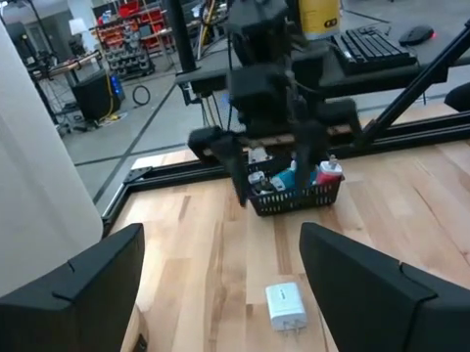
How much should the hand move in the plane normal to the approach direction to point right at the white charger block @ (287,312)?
right: 0.090 metres and down: 0.200 metres
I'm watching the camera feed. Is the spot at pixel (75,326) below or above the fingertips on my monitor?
below
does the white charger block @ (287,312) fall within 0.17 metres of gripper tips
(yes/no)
no
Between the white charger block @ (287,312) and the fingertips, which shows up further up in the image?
the fingertips
